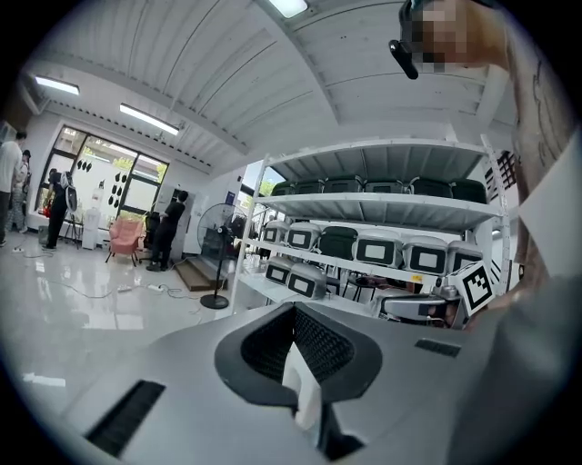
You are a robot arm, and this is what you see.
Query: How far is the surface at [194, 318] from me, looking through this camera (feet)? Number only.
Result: 4.2
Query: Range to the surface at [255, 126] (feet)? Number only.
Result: 6.6
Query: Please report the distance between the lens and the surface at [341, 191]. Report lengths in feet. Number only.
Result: 3.2
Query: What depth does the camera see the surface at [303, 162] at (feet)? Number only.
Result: 4.1
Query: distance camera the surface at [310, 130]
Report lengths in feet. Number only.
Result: 5.9
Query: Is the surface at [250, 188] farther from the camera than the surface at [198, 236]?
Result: yes
